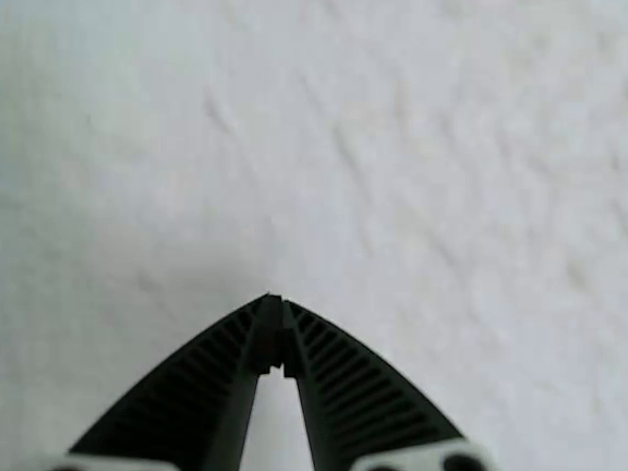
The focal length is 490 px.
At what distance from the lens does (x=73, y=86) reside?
5.98 inches

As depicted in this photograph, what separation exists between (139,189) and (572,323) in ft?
0.44

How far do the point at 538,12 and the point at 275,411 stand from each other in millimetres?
140

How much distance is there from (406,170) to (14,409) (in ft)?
0.46

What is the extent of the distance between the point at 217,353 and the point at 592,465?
0.369 ft

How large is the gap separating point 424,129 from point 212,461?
10.6cm

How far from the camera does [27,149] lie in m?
0.15

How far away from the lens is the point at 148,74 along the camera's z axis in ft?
0.49

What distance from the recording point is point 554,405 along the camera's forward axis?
0.14 meters

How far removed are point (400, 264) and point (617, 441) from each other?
0.08 m

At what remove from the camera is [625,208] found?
0.14 meters

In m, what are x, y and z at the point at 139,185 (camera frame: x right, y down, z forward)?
(-0.053, -0.015, 0.150)

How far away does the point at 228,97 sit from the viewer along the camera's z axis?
14.9 cm

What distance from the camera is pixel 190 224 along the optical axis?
0.15 metres

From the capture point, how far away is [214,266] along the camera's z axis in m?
0.15

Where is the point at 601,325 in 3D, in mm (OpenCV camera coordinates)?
(82, 26, 142)

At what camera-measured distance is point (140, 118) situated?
15.0cm

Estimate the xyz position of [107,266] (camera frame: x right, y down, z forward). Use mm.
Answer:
(-63, 9, 149)
